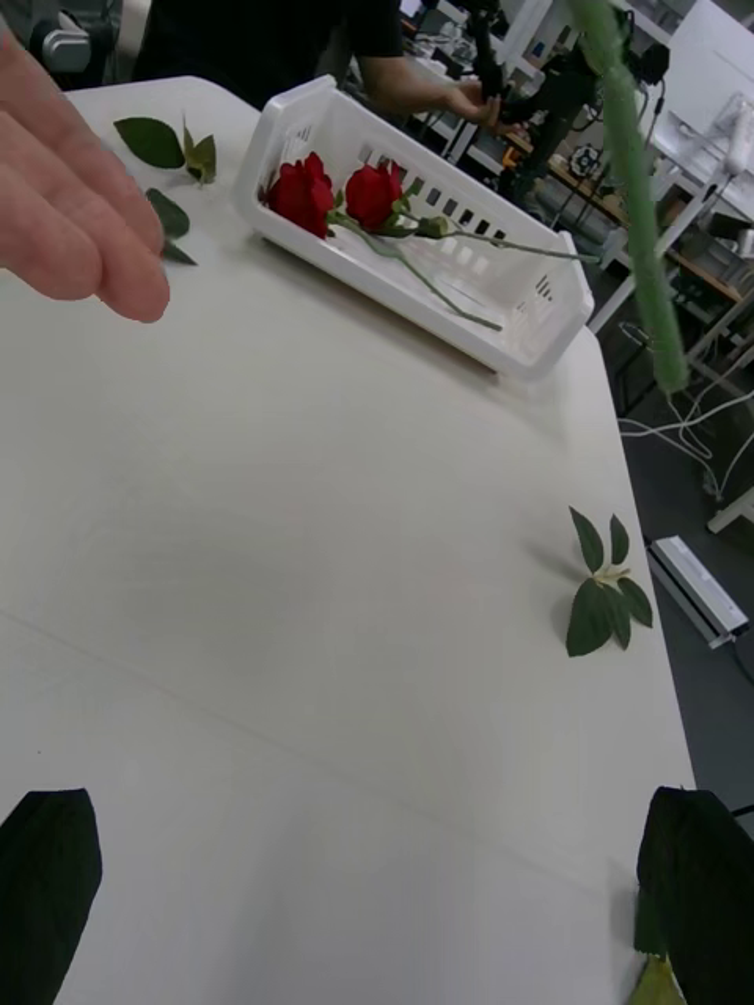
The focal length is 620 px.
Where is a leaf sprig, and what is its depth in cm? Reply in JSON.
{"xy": [150, 142], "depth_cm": 61.6}
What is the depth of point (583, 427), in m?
0.709
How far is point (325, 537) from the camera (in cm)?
39.0
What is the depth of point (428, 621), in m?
0.385
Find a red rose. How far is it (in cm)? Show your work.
Position in the image: (369, 197)
Endpoints: (346, 196), (401, 196)
Size in pixels = 401 − 346 = 55 px
Actual size ≈ 6.4 cm
Distance from the camera = focal length × actual size ÷ size in pixels = 620 × 6.4 ÷ 55 = 72.1 cm
